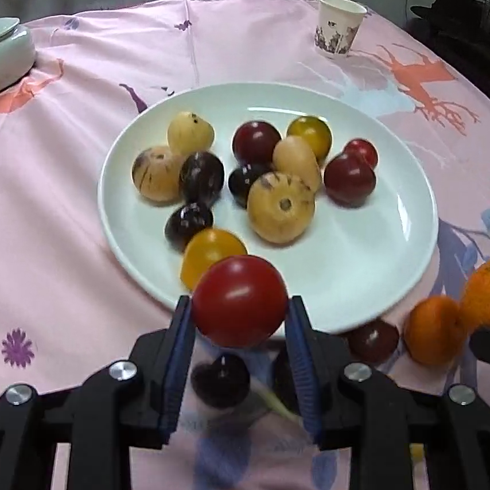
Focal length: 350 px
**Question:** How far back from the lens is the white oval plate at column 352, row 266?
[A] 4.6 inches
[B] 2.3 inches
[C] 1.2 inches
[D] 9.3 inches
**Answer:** [D] 9.3 inches

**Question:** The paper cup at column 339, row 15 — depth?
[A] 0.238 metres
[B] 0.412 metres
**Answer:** [B] 0.412 metres

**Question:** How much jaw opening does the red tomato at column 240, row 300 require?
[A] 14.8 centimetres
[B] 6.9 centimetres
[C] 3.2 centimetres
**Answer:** [C] 3.2 centimetres

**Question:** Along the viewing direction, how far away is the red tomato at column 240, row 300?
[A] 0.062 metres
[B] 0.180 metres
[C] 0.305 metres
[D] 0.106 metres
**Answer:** [D] 0.106 metres

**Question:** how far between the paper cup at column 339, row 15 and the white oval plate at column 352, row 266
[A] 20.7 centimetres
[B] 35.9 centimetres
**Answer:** [B] 35.9 centimetres

